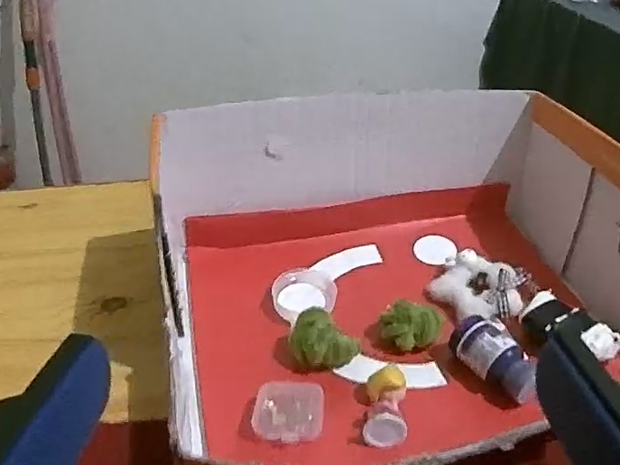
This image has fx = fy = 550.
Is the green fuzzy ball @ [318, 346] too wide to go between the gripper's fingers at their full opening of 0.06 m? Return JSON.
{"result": false}

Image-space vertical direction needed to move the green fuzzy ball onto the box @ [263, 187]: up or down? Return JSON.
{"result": "up"}

